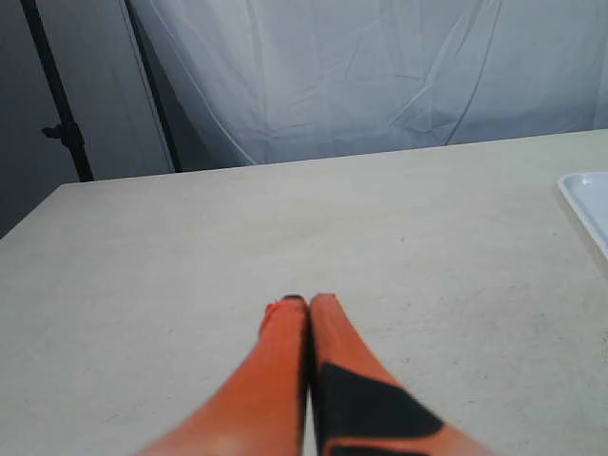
what depth is the point at <522, 96> at 75.5 centimetres.
Distance from camera: which is greater, the point @ <63, 114> or the tray @ <589, 201>? Looks like the point @ <63, 114>.
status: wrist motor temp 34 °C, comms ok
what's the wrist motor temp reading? 34 °C
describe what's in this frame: Orange and black gripper fingers point out over a mostly bare pale tabletop, with a white tray-like item at the right edge and a light grey sheet hanging behind.
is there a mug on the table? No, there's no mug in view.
